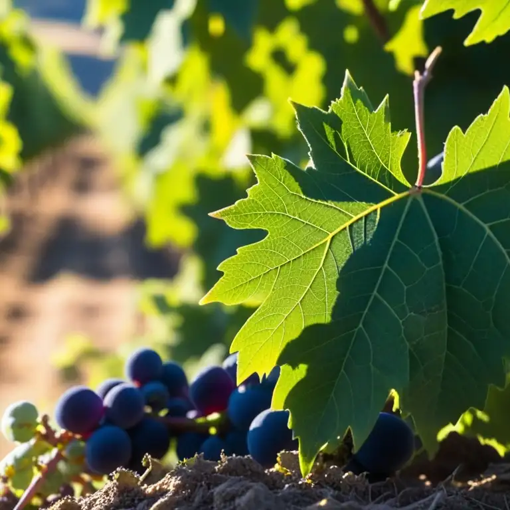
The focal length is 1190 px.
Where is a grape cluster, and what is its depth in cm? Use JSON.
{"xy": [169, 407], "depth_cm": 43.2}
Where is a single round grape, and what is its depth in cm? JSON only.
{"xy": [387, 445], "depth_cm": 37.7}
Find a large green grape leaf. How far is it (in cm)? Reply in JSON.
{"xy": [419, 272], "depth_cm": 36.6}
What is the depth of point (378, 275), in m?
0.36
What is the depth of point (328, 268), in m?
0.36
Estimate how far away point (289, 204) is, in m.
0.36
